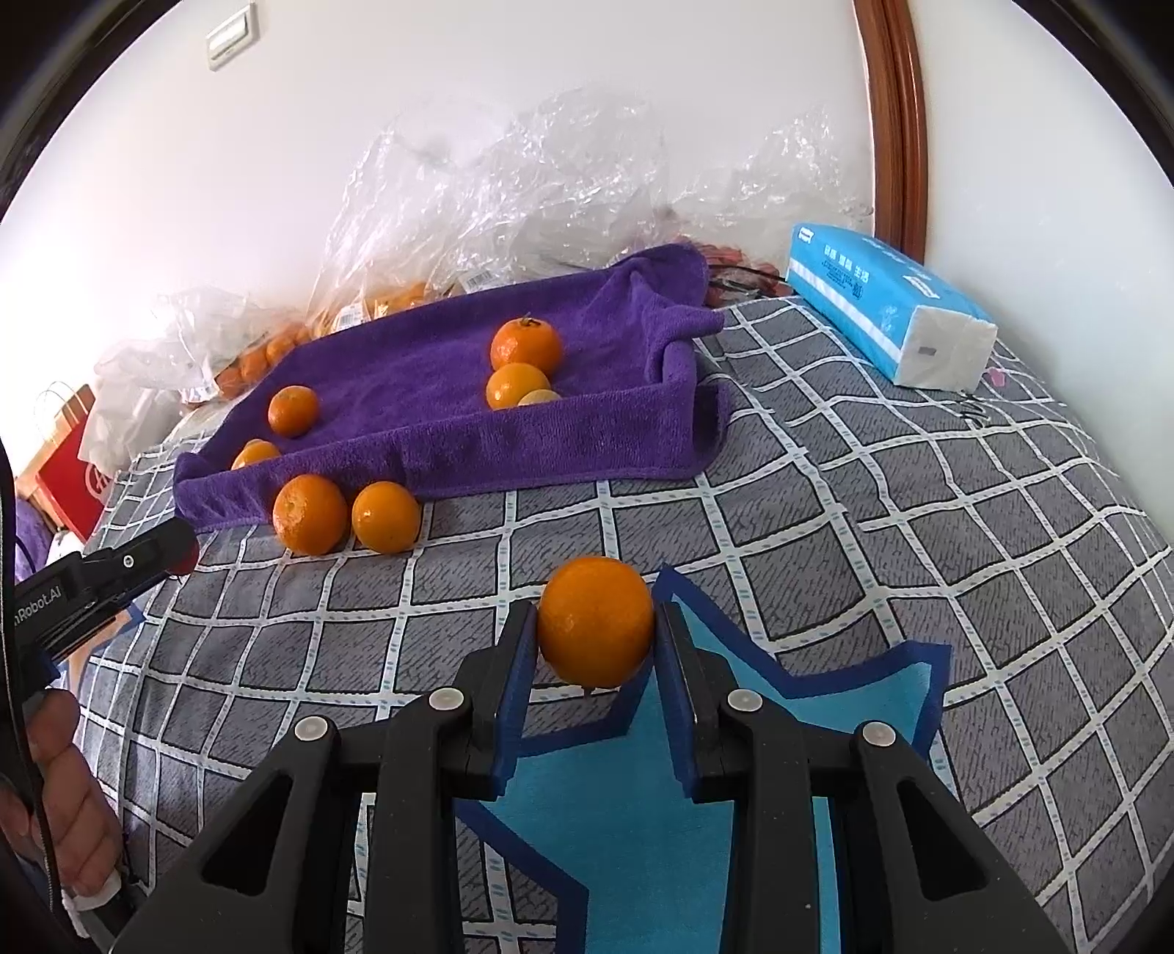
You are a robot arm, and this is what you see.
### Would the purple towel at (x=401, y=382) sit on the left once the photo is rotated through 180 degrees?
no

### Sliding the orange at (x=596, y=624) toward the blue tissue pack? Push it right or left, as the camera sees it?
right

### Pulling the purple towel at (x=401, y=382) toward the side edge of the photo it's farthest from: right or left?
right

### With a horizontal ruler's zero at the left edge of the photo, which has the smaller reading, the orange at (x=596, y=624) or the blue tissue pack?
the orange

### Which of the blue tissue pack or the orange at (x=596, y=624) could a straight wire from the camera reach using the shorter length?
the orange

